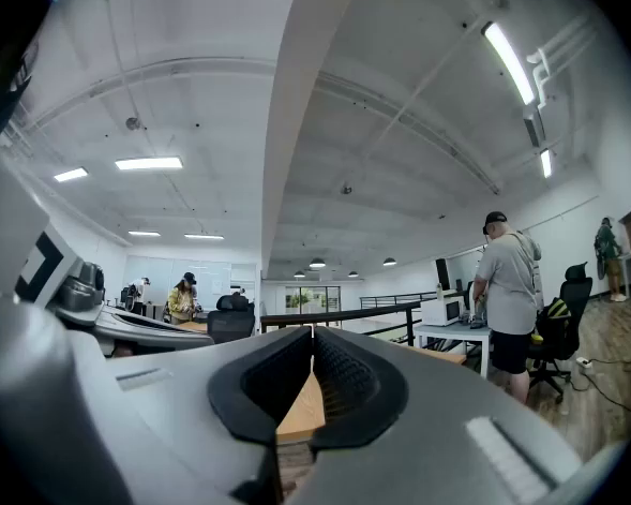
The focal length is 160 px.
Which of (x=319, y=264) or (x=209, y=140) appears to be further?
(x=319, y=264)

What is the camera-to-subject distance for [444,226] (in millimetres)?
5190

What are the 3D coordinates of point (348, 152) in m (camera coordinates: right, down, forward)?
(0.645, -1.935, 2.822)

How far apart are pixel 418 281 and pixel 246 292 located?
7.007 meters

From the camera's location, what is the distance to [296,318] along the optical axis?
1306 millimetres

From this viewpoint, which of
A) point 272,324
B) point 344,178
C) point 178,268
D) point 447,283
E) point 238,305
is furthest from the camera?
point 447,283

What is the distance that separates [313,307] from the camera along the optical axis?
281.92 inches

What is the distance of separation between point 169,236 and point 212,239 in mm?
1779

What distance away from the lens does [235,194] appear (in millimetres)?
3985

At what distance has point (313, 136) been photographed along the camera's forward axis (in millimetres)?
2472

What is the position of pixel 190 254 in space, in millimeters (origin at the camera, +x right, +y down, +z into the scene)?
(-4645, 89, 5148)

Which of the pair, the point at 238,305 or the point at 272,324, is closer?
the point at 272,324

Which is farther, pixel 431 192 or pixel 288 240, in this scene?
pixel 288 240

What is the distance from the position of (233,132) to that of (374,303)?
793.7 centimetres

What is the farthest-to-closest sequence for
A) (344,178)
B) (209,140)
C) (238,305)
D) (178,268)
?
1. (178,268)
2. (344,178)
3. (209,140)
4. (238,305)

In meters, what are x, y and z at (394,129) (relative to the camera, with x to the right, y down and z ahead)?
(1.361, -2.112, 2.216)

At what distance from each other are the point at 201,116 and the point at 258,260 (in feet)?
15.969

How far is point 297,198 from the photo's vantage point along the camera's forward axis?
4.276 meters

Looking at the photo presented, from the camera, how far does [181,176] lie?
2.989 m

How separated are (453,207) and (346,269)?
5327 mm

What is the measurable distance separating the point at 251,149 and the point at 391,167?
9.704 ft

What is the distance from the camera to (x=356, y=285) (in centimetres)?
814.8

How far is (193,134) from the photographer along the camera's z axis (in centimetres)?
208.0
